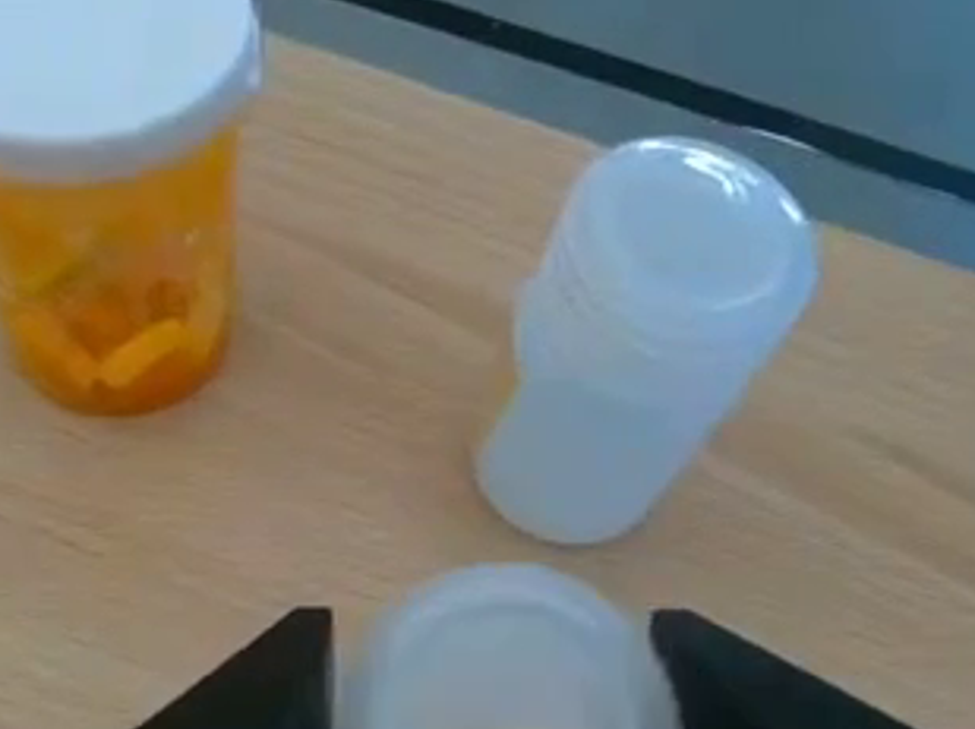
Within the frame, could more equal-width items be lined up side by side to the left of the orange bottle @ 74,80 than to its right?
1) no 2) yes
1)
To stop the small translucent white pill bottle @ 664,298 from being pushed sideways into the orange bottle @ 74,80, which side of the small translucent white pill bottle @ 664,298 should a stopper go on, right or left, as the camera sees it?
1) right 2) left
2)
